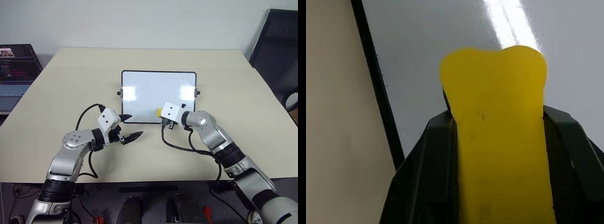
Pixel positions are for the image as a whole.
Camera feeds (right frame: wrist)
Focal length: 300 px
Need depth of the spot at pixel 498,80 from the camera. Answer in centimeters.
The depth is 8.9 centimeters.
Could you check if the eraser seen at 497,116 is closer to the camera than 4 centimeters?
no
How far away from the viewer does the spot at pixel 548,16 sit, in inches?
The camera is 4.7 inches from the spot at pixel 548,16.
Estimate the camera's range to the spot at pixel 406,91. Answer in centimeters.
12.2 centimeters from the camera.
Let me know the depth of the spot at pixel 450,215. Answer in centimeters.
Approximately 6.3 centimeters.
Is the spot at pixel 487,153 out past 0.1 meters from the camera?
no
